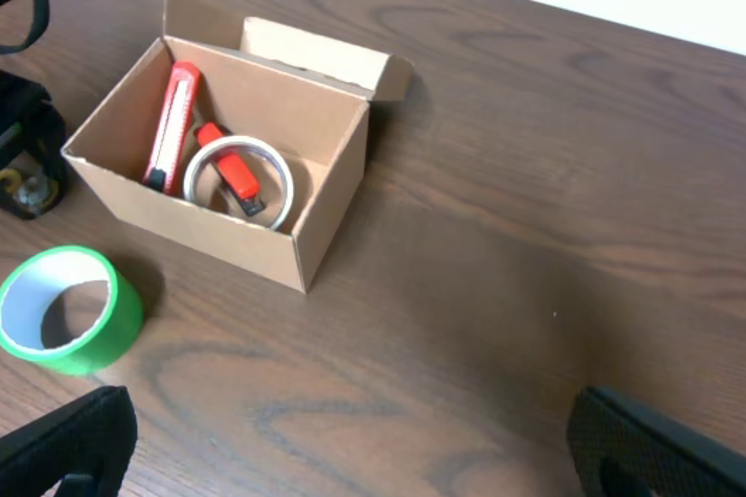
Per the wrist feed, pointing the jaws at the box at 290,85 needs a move up.
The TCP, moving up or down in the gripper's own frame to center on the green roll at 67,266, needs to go 3.6 inches down.
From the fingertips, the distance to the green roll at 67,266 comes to 14.0 inches.
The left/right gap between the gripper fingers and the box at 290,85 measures 2.0 inches left.
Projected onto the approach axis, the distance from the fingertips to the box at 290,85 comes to 13.1 inches.
